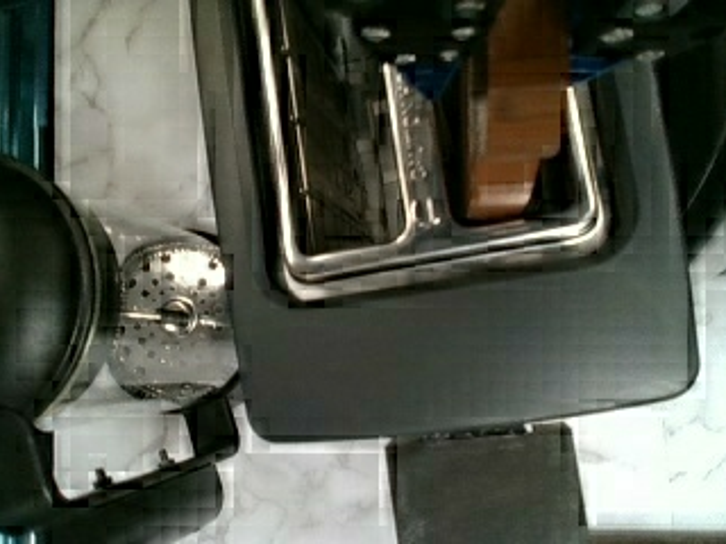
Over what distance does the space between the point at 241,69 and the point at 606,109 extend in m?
0.11

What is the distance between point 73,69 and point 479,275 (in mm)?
365

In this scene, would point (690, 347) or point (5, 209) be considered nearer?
point (690, 347)

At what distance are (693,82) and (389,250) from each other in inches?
4.48

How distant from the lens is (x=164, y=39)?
0.44m

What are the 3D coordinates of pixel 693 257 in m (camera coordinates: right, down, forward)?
(0.125, -0.006, 0.269)

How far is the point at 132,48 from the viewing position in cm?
44.9

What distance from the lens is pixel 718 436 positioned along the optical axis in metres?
0.35

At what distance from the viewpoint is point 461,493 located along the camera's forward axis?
0.751ft

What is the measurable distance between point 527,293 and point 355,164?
5.04 inches

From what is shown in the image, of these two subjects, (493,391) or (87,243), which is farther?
(87,243)

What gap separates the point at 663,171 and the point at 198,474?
8.63 inches

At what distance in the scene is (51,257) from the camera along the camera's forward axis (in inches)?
8.75

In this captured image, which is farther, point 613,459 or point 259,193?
point 613,459

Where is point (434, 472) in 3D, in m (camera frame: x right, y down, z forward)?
(0.023, 0.066, 0.231)

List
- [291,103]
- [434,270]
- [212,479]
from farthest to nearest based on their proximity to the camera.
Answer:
[212,479]
[291,103]
[434,270]

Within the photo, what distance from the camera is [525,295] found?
0.654ft

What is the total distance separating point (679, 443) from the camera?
0.35m

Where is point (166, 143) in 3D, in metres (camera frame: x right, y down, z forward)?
(-0.123, -0.080, 0.435)

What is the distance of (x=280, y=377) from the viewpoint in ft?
0.69

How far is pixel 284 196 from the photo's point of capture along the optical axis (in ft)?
0.72

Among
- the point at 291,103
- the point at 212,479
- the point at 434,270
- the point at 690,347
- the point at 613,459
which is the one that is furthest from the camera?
the point at 613,459
